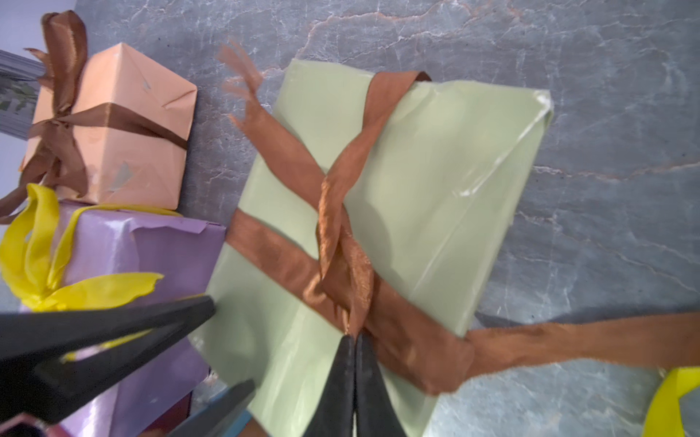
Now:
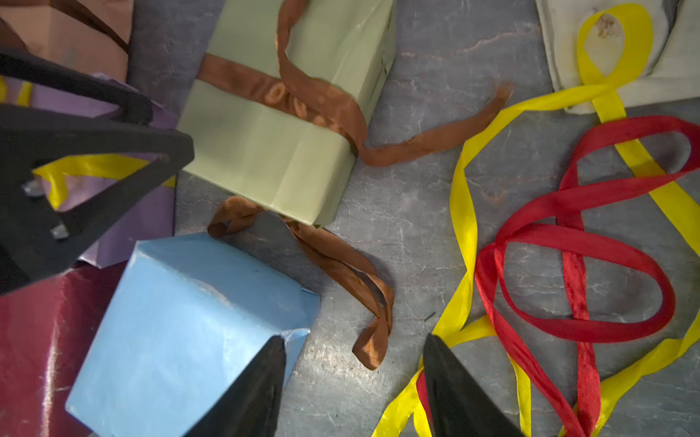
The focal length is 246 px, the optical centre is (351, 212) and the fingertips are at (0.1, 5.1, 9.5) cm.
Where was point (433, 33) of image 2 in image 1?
[599, 135]
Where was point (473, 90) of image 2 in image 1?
[693, 248]
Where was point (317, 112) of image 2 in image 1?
[374, 336]
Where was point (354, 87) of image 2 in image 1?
[452, 312]
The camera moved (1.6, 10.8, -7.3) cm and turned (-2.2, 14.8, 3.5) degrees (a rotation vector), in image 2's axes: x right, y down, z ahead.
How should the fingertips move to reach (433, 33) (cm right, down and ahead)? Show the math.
In image 1: (599, 135)
Lens distortion: small, but non-square pixels can throw off triangulation
Depth ≈ 23.6 cm
Right of the camera ≈ 7.9 cm
Down from the camera ≈ -16.1 cm
Offset = (right, down, depth) - fingertips = (7.9, -16.1, 23.6) - (0.1, 5.1, 9.5) = (7.8, -21.2, 14.1) cm
Would closing now pinch that exact spot? no
